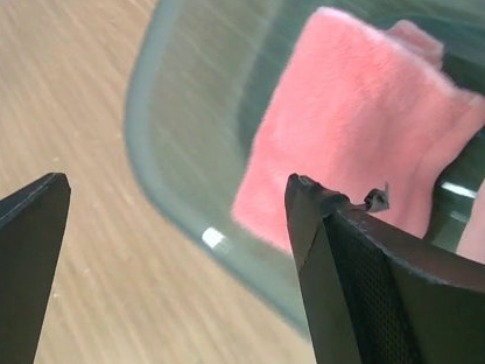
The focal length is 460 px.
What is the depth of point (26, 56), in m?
0.560
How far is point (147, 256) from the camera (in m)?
0.387
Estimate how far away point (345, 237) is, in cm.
9.9
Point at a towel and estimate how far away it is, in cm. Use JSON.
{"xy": [364, 113], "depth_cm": 22.0}
